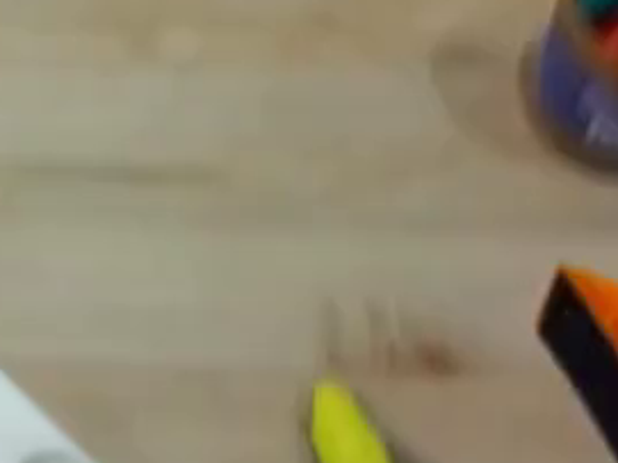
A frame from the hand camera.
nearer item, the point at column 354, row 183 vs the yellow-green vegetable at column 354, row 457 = yellow-green vegetable at column 354, row 457
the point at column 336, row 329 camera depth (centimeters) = 49.0
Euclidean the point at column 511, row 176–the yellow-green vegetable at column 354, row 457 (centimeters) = 21.8
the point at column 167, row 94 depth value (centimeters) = 56.3
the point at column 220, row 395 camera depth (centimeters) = 46.2
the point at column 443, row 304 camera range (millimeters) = 505
